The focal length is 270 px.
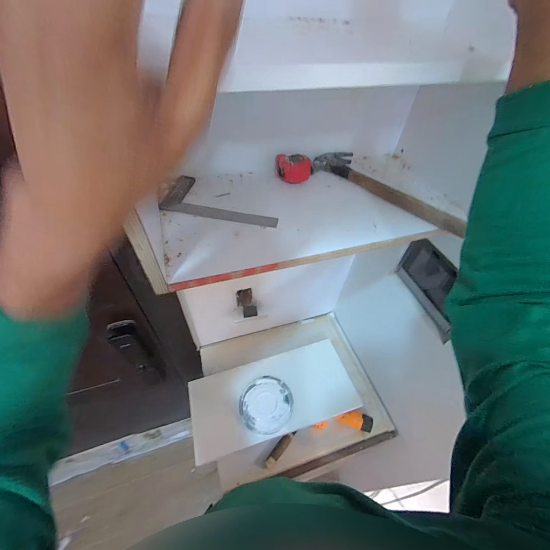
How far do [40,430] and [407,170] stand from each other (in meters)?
0.723

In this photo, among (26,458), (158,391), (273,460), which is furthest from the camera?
(158,391)

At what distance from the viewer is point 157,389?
1.489 metres

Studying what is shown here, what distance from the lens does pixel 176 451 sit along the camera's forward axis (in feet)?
5.394

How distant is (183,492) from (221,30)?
6.797 ft

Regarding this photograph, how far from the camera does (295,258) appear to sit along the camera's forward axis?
41.9 centimetres

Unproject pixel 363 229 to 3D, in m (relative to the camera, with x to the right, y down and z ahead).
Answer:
(0.152, -0.078, 0.463)

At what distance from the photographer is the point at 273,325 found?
43.76 inches

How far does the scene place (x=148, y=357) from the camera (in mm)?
988

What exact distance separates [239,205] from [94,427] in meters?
1.428

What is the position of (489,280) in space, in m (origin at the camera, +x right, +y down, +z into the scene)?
(0.219, 0.006, 0.275)

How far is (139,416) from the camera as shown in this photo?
4.713 ft

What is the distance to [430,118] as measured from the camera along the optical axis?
55.5cm

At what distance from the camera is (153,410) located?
4.862 feet

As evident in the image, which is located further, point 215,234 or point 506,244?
point 215,234

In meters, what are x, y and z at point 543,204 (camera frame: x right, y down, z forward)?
(0.241, -0.063, 0.242)

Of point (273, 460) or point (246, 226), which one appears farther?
point (273, 460)

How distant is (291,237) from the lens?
0.444 meters

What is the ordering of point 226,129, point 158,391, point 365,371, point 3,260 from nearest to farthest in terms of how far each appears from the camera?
point 3,260
point 226,129
point 365,371
point 158,391

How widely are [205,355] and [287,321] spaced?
1.171ft

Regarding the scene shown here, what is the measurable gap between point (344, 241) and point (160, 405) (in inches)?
59.60

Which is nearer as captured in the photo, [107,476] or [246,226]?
[246,226]

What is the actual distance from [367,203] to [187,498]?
1.904 meters
